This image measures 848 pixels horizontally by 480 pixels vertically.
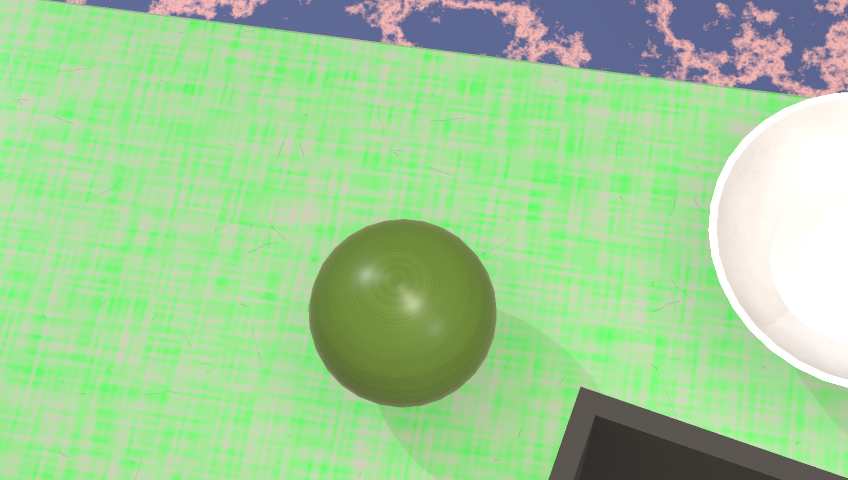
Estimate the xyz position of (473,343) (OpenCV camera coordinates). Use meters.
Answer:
(0.018, 0.038, 0.516)

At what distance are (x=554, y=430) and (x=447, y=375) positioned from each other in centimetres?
6.5

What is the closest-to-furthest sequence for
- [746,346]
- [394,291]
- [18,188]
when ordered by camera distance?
1. [394,291]
2. [746,346]
3. [18,188]

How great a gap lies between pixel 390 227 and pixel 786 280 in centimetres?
16.9

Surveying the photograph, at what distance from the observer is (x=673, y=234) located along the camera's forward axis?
0.58 metres

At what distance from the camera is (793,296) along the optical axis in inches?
22.30

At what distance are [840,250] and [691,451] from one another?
222mm

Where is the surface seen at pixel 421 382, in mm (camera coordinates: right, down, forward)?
(-1, 53, 512)

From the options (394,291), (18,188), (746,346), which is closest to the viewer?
(394,291)

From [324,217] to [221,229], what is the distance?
0.04 meters

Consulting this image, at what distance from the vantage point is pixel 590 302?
57.4 cm

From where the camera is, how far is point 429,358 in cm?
50.7

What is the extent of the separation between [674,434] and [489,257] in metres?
0.21

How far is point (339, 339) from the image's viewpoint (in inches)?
20.13

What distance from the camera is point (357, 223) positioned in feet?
1.95

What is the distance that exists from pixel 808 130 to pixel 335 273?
0.21 meters

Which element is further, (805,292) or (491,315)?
(805,292)

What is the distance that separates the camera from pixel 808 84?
4.392 feet

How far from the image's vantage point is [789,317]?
561 millimetres

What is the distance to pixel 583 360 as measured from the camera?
1.854 feet

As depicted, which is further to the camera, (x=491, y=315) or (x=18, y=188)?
(x=18, y=188)

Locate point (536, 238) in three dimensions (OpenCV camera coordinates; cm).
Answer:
(4.7, -0.1, 58.6)
